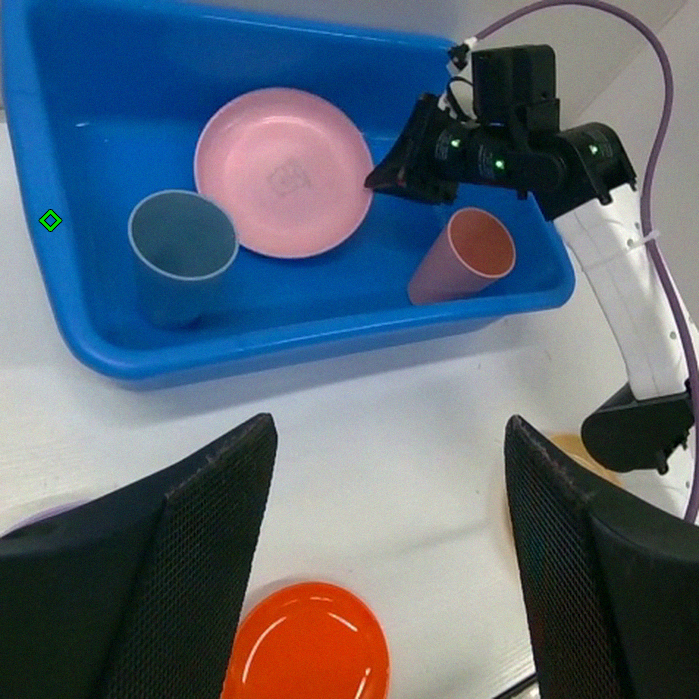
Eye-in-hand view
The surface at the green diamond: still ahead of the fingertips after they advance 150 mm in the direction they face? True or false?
true
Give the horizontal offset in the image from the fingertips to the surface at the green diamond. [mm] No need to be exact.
259 mm left
